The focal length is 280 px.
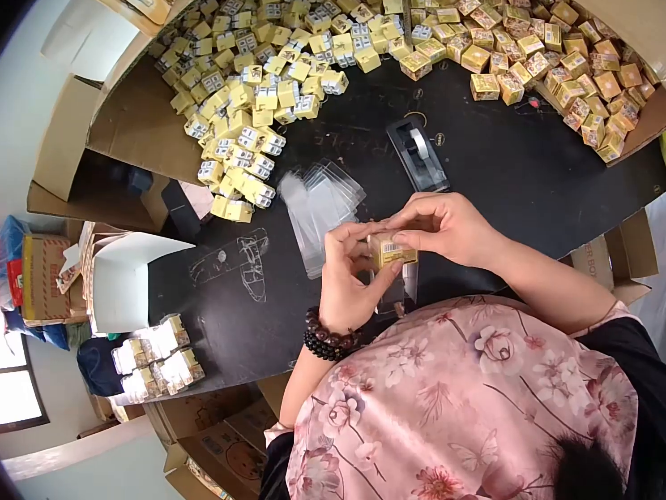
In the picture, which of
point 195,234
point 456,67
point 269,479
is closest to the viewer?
point 269,479

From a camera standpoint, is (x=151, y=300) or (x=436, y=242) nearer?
(x=436, y=242)

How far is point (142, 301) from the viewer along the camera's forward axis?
2.444 ft

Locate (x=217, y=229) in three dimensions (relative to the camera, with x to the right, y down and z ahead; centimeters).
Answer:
(-28.5, -5.1, 63.2)

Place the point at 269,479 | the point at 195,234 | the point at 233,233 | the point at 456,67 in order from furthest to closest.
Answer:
the point at 195,234
the point at 233,233
the point at 456,67
the point at 269,479

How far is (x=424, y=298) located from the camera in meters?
0.468

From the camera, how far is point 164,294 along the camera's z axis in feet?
2.304

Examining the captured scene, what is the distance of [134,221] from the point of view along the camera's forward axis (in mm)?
797

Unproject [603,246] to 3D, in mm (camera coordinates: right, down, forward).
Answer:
(831, -21, 539)

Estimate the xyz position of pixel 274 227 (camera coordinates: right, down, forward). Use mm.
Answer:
(-122, -46, 561)

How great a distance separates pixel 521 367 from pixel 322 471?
200mm

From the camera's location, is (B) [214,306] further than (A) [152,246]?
No

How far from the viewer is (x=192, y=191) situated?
24.01 inches

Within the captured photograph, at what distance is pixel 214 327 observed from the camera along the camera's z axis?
615 millimetres

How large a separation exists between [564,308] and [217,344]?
0.692 metres

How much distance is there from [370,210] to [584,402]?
0.434 meters

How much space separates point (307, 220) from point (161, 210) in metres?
0.509

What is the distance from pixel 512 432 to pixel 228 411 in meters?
1.363

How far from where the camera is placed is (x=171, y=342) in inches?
24.13

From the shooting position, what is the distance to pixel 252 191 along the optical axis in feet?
1.741

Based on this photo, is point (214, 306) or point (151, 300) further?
point (151, 300)

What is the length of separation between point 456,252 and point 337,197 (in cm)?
28.6

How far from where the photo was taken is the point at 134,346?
66.5 cm
